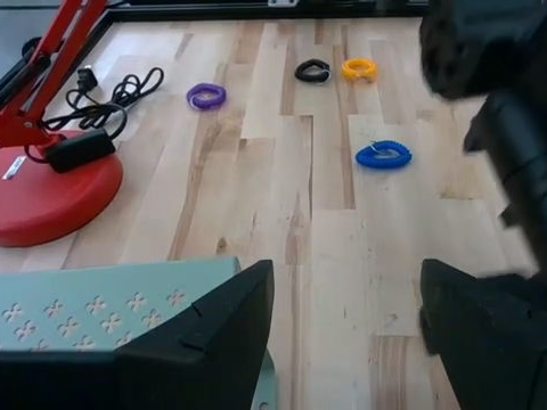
<question>Give the straight-line distance between the red desk lamp and the tool tip. Use a full sentence.</question>
<answer>The gap between the jaw tips and the red desk lamp is about 38.0 cm.</answer>
